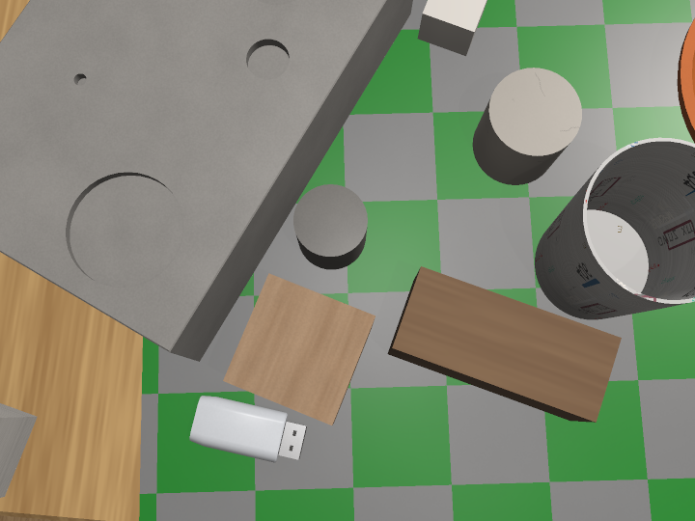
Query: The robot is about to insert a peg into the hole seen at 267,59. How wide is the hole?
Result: About 1.7 cm
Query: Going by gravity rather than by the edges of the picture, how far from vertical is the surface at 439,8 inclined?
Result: About 90 degrees
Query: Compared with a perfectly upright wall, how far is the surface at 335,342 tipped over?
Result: About 90 degrees
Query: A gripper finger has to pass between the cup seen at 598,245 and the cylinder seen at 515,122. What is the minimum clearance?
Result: About 1.8 cm
